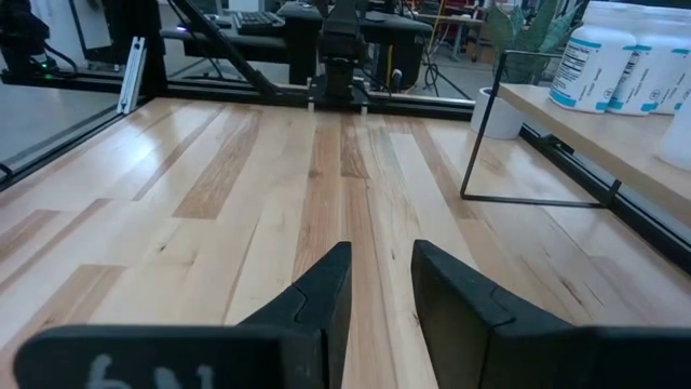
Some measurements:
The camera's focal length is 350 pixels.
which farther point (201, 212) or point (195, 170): point (195, 170)
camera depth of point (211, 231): 34.8 centimetres
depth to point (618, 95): 30.1 centimetres
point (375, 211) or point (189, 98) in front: point (375, 211)
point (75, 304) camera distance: 26.0 centimetres
